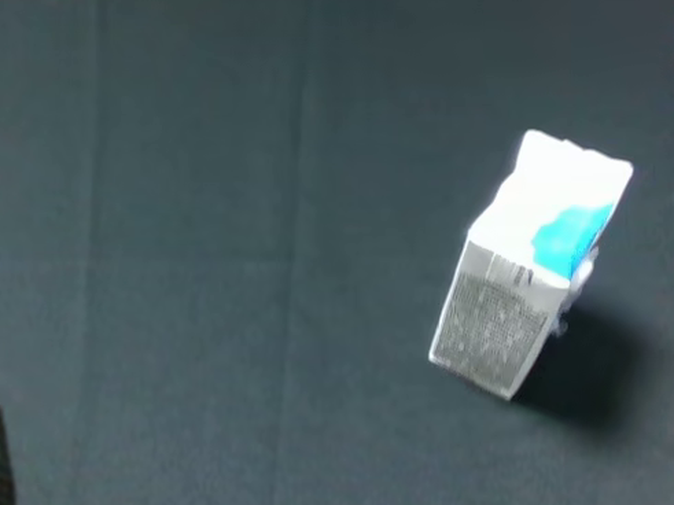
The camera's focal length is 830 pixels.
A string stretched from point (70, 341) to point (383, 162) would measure 18.4 cm.
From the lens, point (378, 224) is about 42.7 cm away.
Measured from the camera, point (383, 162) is 44.7 cm away.
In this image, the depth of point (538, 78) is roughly 48.2 cm.
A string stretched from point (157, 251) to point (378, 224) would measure 11.2 cm.
